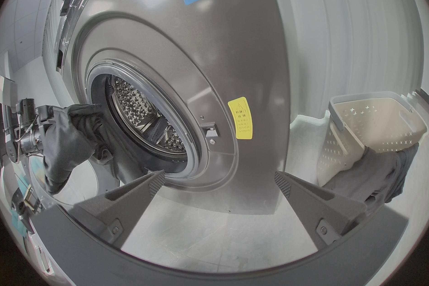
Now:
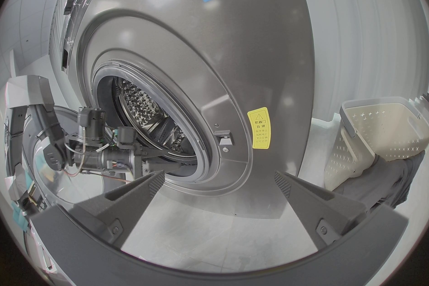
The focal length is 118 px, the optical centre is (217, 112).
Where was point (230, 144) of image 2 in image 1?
[215, 135]
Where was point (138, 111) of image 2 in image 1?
[131, 111]
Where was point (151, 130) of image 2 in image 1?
[144, 130]
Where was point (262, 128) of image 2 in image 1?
[243, 118]
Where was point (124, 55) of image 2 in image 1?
[117, 54]
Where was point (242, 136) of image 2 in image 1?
[227, 127]
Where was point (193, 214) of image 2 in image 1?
[188, 212]
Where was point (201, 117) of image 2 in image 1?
[187, 110]
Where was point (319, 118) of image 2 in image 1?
[311, 116]
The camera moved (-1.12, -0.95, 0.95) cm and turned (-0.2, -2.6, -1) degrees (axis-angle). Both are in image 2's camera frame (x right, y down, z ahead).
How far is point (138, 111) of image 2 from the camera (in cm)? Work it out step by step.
Same point in image 1: (131, 111)
Lens distortion: too large to triangulate
Estimated depth ≈ 47.4 cm
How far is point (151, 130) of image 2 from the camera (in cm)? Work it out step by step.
Same point in image 1: (144, 130)
Lens distortion: too large to triangulate
Estimated depth ≈ 49.1 cm
